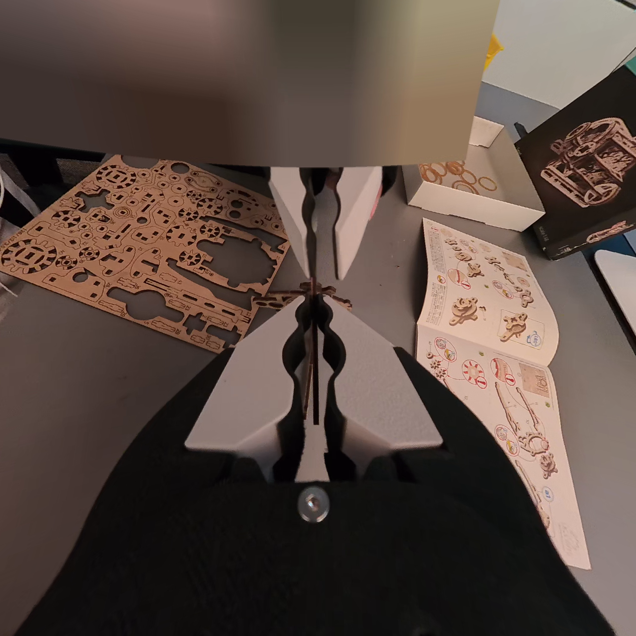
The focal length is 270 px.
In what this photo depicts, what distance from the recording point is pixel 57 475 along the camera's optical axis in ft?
0.48

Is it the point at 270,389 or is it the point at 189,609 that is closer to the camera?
the point at 189,609

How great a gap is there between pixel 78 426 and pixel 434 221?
37.3 centimetres

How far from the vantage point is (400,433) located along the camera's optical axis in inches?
2.63

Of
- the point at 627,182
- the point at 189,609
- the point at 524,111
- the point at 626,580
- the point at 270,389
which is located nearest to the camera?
the point at 189,609

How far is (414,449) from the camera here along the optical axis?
64mm

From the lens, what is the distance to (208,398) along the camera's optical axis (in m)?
0.08

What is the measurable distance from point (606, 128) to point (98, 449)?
56.4 cm

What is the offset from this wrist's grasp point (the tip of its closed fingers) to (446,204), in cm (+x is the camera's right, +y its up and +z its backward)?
(15.5, 12.2, -16.5)

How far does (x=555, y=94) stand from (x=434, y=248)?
11.448 feet

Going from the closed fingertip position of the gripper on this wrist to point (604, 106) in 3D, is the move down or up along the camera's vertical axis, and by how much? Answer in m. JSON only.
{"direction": "up", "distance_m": 0.235}

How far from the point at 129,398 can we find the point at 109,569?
0.15 meters

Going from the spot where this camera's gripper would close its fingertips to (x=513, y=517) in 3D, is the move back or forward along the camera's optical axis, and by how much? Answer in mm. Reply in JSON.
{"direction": "back", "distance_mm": 102}

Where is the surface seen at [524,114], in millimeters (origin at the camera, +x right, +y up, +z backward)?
(410, 404, -530)

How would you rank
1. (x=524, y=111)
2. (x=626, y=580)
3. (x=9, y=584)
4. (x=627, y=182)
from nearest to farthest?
(x=9, y=584) < (x=626, y=580) < (x=627, y=182) < (x=524, y=111)

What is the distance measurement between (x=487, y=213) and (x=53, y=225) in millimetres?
433

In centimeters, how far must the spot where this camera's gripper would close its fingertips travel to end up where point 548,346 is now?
25.2

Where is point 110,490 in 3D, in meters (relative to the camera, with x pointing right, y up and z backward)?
(-0.044, -0.036, -0.056)

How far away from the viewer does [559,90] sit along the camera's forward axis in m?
2.37

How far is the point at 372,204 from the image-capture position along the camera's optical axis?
15.4cm

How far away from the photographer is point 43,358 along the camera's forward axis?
167mm

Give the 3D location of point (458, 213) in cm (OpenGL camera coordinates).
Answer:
(17.4, 12.9, -33.1)

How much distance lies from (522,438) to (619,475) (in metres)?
0.10

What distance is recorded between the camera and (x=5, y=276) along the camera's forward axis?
21.0 cm

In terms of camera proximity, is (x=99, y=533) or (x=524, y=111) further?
(x=524, y=111)

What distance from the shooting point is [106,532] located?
5.0 cm

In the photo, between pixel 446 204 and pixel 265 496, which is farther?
pixel 446 204
